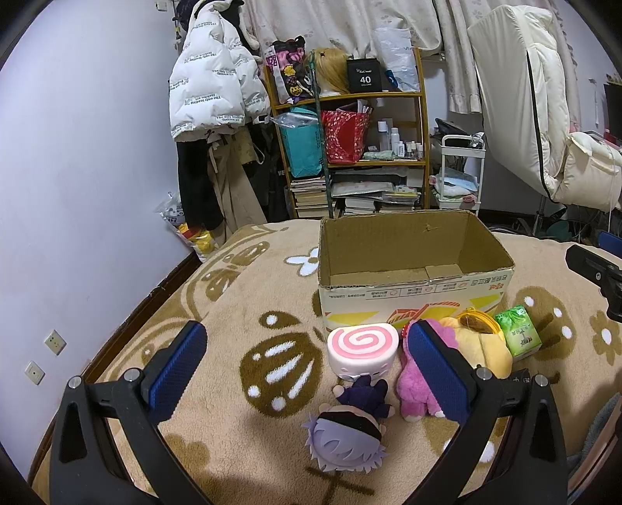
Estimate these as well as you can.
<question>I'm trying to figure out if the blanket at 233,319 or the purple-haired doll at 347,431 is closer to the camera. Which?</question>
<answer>the purple-haired doll</answer>
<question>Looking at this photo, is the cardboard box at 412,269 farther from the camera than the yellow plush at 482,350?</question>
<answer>yes</answer>
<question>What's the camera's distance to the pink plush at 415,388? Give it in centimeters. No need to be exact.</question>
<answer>19 centimeters</answer>
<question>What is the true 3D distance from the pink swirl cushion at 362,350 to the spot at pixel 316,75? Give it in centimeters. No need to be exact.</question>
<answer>110 centimeters</answer>
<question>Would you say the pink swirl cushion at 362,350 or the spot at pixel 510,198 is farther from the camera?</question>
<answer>the spot at pixel 510,198</answer>
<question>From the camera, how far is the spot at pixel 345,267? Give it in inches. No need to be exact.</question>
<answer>15 inches</answer>
